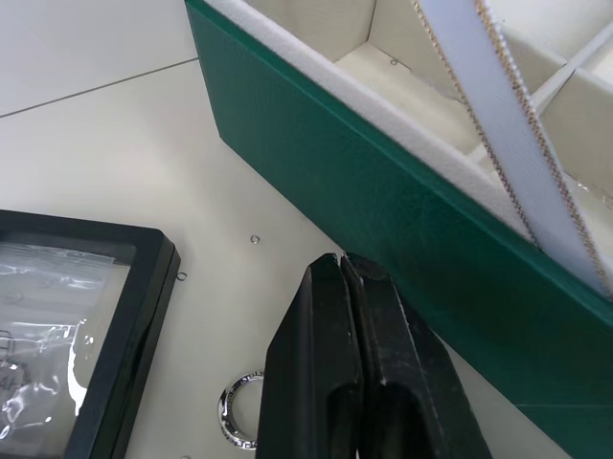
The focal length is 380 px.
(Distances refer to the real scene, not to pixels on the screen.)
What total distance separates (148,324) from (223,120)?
0.242 feet

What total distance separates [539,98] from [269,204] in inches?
3.91

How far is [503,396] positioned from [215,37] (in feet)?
0.426

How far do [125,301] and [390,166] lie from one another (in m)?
0.080

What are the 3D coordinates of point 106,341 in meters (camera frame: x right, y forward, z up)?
(-0.053, 0.099, -0.030)

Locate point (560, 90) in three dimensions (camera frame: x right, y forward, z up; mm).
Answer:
(86, 127, 47)

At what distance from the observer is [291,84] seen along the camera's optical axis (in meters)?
0.089

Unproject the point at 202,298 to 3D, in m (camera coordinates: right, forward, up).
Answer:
(-0.034, 0.123, -0.023)

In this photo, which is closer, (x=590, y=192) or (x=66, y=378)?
(x=66, y=378)

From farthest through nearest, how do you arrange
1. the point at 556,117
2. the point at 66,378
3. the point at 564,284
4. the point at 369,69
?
the point at 369,69 → the point at 556,117 → the point at 66,378 → the point at 564,284

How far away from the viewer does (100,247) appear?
115mm

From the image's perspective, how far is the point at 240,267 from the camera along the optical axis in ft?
0.421

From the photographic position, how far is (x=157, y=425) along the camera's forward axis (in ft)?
0.346

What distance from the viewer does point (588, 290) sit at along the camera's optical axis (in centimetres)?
6.5

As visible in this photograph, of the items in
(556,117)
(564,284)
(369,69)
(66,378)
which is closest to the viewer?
(564,284)

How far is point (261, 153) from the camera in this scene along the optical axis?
12.9cm

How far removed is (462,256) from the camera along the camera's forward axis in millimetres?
80

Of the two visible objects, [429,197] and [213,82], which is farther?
[213,82]

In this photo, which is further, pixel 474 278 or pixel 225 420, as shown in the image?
pixel 225 420

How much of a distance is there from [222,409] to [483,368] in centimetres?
7.6

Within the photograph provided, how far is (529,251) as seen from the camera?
0.223 ft

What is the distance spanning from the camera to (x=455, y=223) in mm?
76

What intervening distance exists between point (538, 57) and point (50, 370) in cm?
18.5
